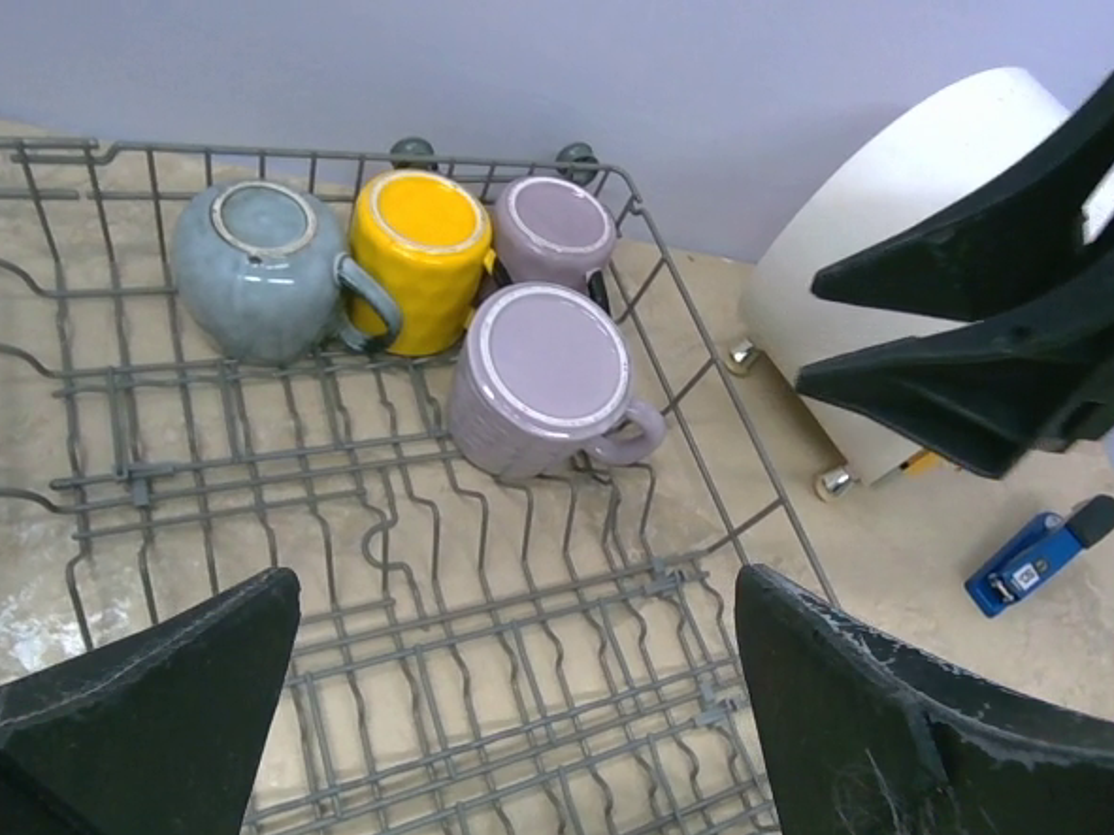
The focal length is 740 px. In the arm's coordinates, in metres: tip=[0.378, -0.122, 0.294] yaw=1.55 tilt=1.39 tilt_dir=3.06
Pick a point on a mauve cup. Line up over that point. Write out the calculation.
Mauve cup: at (540, 394)
Going straight down, the gripper lands at: (358, 774)
Gap right in the image ~ 0.062 m
Gap up in the image ~ 0.185 m
Image right, in the arm's axes = (cos(yaw), sin(yaw)) = (cos(1.55), sin(1.55)) = (0.021, 1.000)
Image up, in the arm's axes = (-sin(yaw), cos(yaw)) = (-1.000, 0.021)
Move = gap right * image right + gap up * image up = 0.062 * (0.021, 1.000) + 0.185 * (-1.000, 0.021) = (-0.184, 0.066) m
Goal = tip + move = (0.378, -0.122) + (-0.184, 0.066) = (0.194, -0.056) m
Distance to move = sqrt((-0.184)**2 + 0.066**2) = 0.195 m
Lined up before moving (within 0.02 m)? 0.195 >= 0.02, so no
